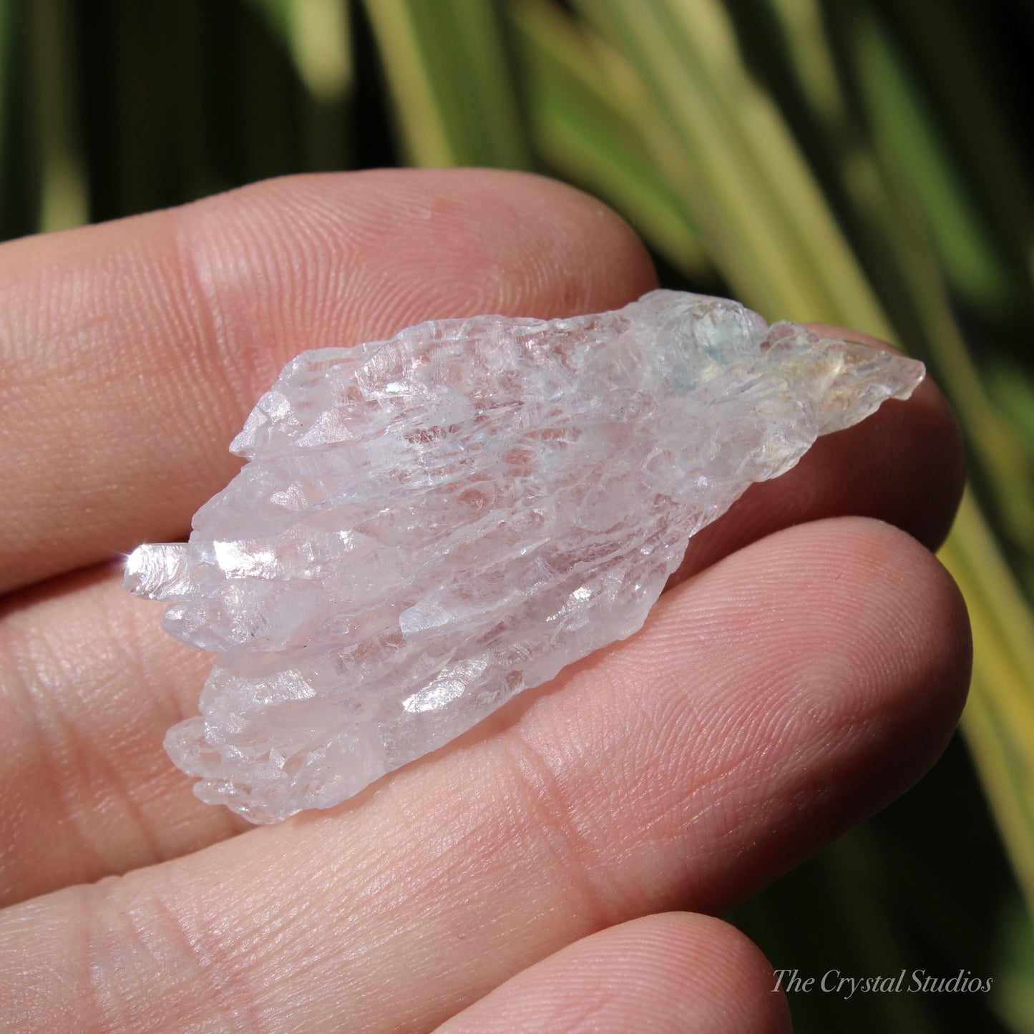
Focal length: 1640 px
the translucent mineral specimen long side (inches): 1.8
